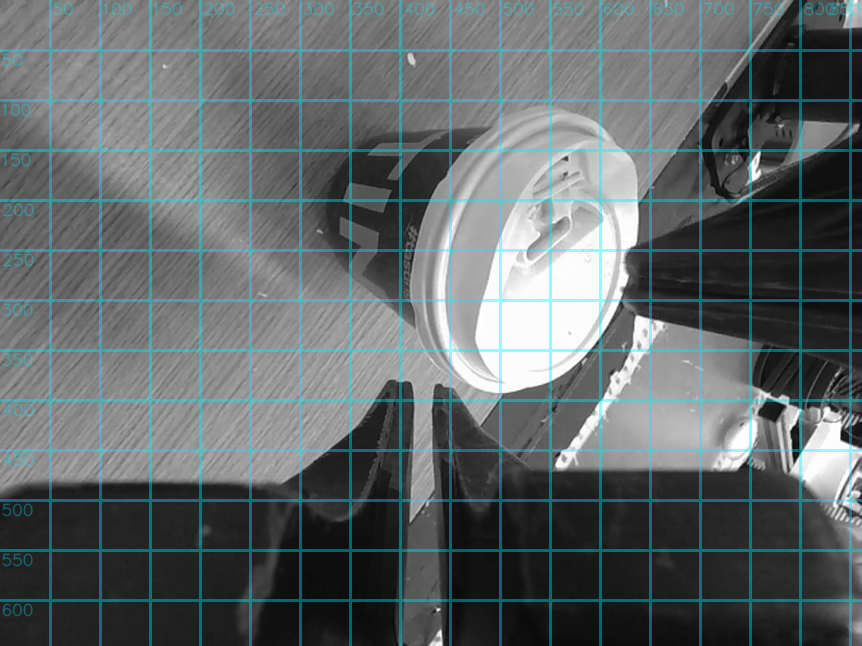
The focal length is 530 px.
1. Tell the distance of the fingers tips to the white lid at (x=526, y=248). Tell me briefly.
approx 5.0 centimeters
